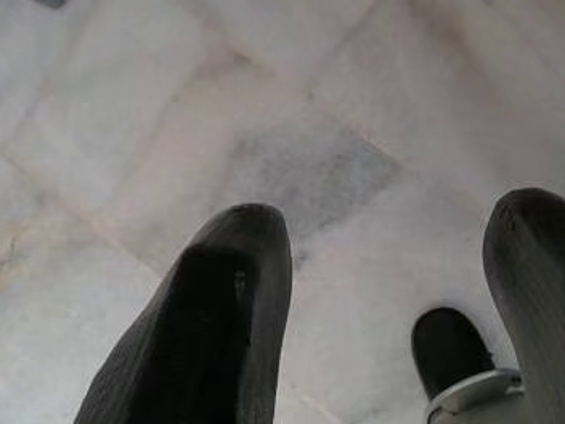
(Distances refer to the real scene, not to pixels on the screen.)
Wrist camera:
straight-line distance the point at (352, 187) to the point at (506, 130): 0.177 m
direct distance the point at (487, 341)–the point at (185, 262): 0.628 m
the point at (352, 187) depth: 0.701 m
lens-to-point at (185, 262) distance: 0.080 m
the point at (71, 127) z distance from camera: 0.783 m
range to the point at (103, 302): 0.745 m
d(the point at (103, 302), the point at (71, 127)): 0.210 m
depth reading for the point at (506, 130): 0.675 m
